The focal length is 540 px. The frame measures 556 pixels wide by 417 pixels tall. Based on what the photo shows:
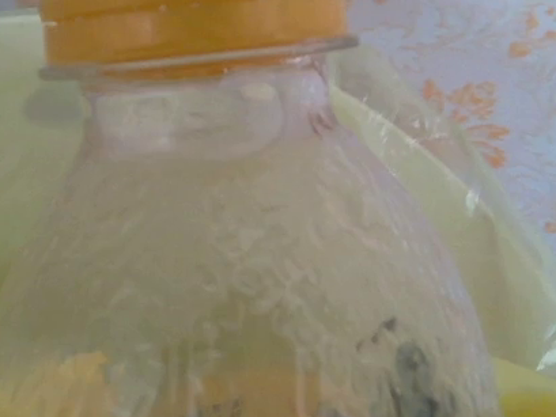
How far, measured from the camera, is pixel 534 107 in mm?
225

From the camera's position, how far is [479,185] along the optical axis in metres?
0.258

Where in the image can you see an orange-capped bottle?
[222,250]

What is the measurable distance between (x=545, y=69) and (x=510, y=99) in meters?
0.018

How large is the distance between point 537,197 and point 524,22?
0.086 m

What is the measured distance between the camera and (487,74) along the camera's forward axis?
0.732ft

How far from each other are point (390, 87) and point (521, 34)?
56 mm

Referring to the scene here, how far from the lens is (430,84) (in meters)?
0.235

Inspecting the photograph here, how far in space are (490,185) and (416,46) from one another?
7.7cm

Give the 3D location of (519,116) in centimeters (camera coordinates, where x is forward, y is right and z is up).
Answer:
(23.0, 10.2, 3.9)

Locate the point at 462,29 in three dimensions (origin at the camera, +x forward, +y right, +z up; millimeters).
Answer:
(214, 74, 72)

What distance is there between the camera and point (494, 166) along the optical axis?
25.1 centimetres

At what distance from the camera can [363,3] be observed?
221 millimetres

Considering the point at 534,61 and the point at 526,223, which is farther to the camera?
the point at 526,223

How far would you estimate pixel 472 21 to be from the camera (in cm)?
21.0

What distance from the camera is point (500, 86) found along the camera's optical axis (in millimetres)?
224
